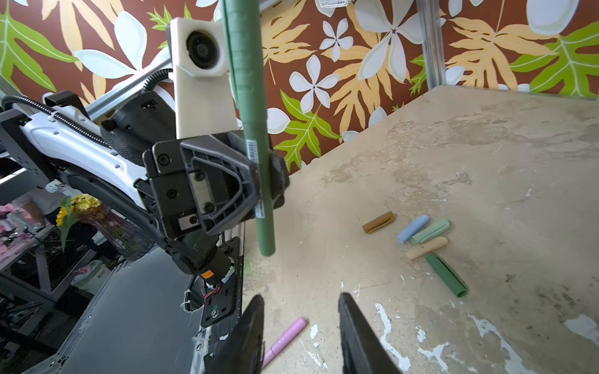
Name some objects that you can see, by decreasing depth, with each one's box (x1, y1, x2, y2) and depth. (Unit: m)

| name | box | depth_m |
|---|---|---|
| brown clip | [362, 211, 395, 234] | 0.371 |
| blue clip | [398, 215, 430, 244] | 0.333 |
| pink marker | [262, 318, 307, 368] | 0.308 |

